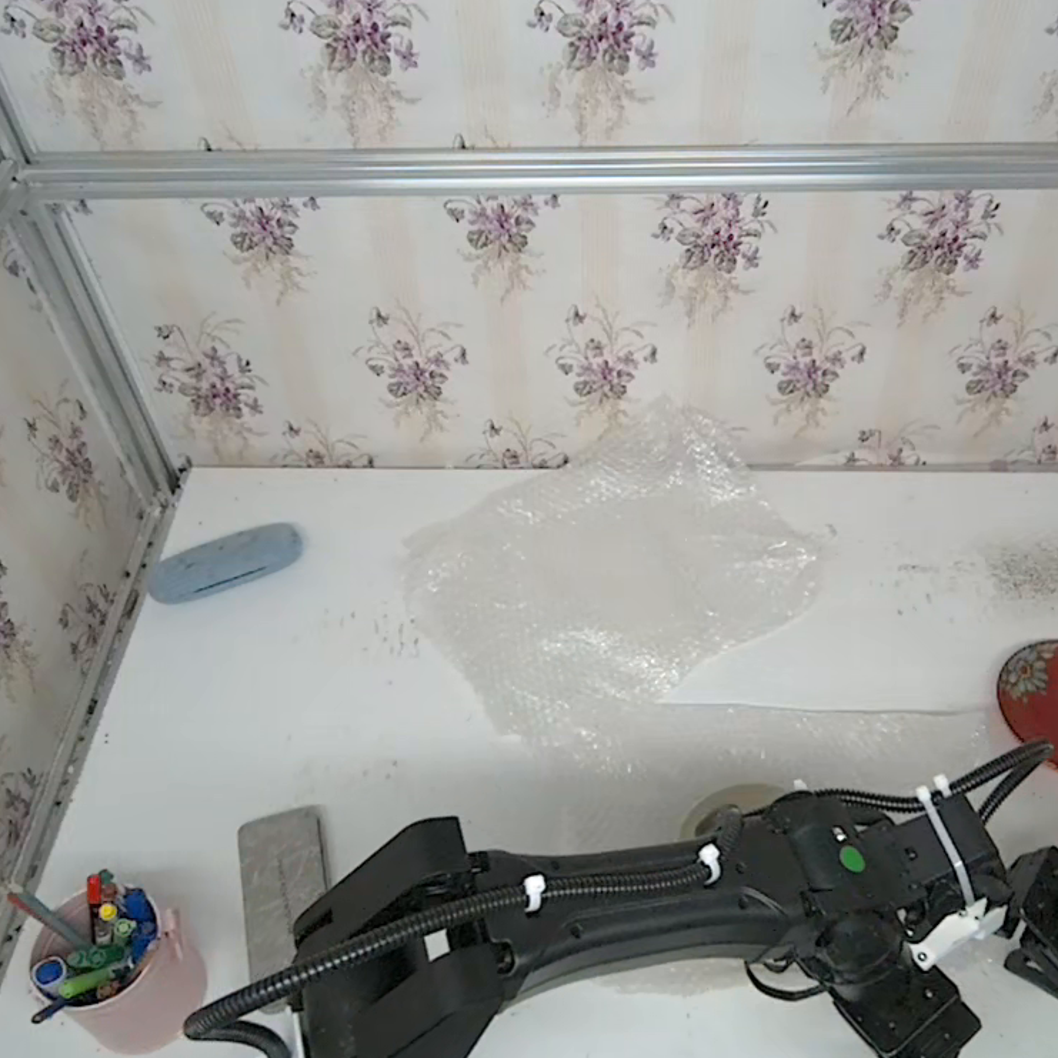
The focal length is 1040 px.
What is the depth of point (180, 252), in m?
1.043
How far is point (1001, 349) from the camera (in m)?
1.160
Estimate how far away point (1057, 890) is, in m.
0.737
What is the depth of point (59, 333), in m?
1.051
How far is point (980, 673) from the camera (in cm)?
105.1
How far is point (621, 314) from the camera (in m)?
1.117
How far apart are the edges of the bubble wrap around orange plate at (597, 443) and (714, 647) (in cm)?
29.0
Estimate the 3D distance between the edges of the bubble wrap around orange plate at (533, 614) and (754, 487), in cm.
29.4
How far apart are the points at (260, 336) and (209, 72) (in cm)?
27.6
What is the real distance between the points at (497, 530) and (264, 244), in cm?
36.9
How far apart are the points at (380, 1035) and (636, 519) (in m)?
0.769
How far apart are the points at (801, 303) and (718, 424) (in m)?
0.168
